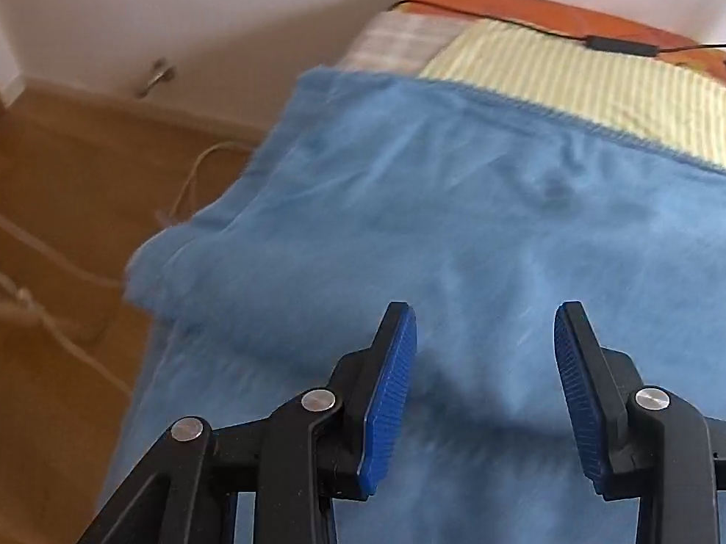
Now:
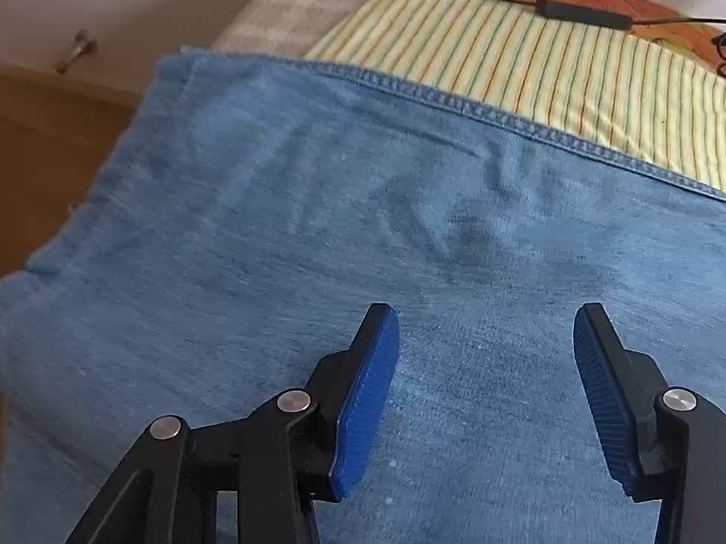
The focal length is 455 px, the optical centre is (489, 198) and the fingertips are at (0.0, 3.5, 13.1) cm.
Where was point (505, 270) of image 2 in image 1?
[582, 209]
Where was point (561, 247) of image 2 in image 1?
[618, 198]
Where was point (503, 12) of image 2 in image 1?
[561, 45]
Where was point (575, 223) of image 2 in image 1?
[626, 185]
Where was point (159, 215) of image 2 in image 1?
[321, 180]
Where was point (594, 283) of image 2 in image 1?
[643, 217]
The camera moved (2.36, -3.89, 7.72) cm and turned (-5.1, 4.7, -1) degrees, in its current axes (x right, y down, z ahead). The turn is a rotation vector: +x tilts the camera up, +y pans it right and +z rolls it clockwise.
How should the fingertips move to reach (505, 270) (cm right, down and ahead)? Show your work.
In image 1: (582, 209)
Lens distortion: small
Without the rotation = (582, 209) rotated by (5.1, -4.7, 1) degrees = (544, 170)
Parallax in y = 170 - 270 = -100 px
Pixels from centre = 170 - 198 = -28 px
Depth = (focal length × move down - pixels from centre × move ahead) / parallax = (455 × (-3.89) - (-28) × 7.72) / (-100) = (-1769.95 - (-216.16)) / (-100) = -1553.79 / (-100) = 15.5 cm
Right of the camera = (x - centre x) × depth / focal length = (505 - 489) × 15.5 / 455 = 0.5 cm
Down from the camera = (y - centre y) × depth / focal length = (270 - 198) × 15.5 / 455 = 2.5 cm
From the fingertips = (right, down, depth) - fingertips = (0.5, 2.5, 15.5) - (0.0, 3.5, 13.1) = (0.5, -1.0, 2.4) cm
Would the fingertips close on that exact spot? no
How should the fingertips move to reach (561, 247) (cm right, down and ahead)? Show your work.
In image 1: (618, 198)
Lens distortion: small
Without the rotation = (618, 198) rotated by (5.1, -4.7, 1) degrees = (579, 160)
Parallax in y = 160 - 247 = -87 px
Pixels from centre = 160 - 198 = -38 px
Depth = (focal length × move down - pixels from centre × move ahead) / parallax = (455 × (-3.89) - (-38) × 7.72) / (-87) = (-1769.95 - (-293.36)) / (-87) = -1476.59 / (-87) = 17.0 cm
Right of the camera = (x - centre x) × depth / focal length = (561 - 489) × 17.0 / 455 = 2.7 cm
Down from the camera = (y - centre y) × depth / focal length = (247 - 198) × 17.0 / 455 = 1.8 cm
From the fingertips = (right, down, depth) - fingertips = (2.7, 1.8, 17.0) - (0.0, 3.5, 13.1) = (2.7, -1.7, 3.9) cm
Would the fingertips close on that exact spot? no
